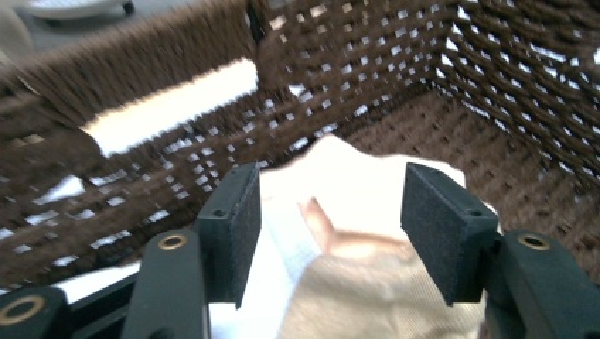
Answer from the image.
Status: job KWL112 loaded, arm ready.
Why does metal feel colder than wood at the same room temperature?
Metal conducts heat away from your skin faster than wood does.
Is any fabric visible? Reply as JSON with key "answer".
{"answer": "yes"}
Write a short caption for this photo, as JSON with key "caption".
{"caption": "A gripper reaching toward cloths beside dark brown weaving"}
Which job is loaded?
Job KWL112
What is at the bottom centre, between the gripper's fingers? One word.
Cloth
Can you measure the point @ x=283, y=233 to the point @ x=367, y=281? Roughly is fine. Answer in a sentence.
It's about 0.05 m.
